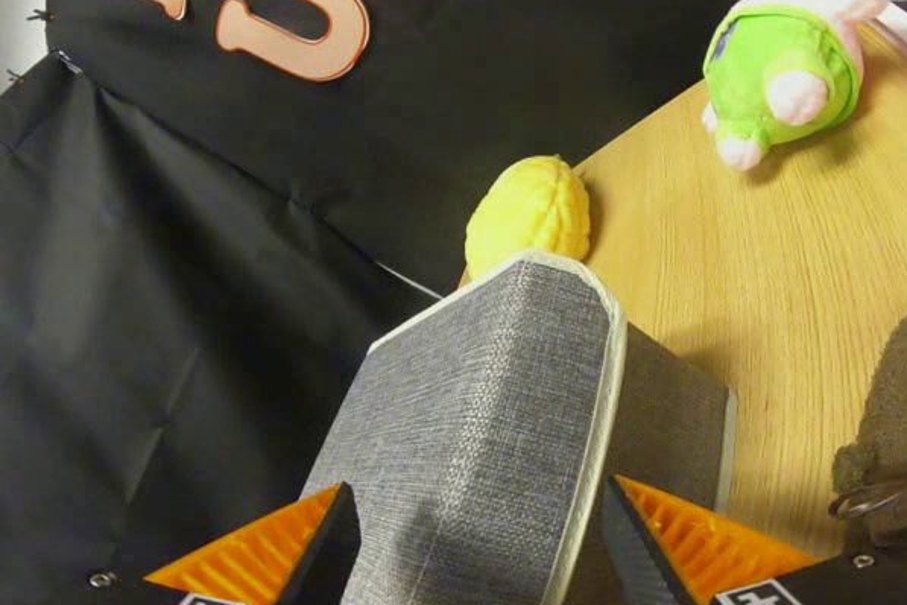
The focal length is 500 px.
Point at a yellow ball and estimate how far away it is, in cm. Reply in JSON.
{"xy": [532, 212], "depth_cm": 47.3}
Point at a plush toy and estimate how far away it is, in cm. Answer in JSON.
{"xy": [783, 60], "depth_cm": 22.9}
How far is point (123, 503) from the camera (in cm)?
69.9
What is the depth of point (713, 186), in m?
0.39
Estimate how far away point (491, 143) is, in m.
0.78
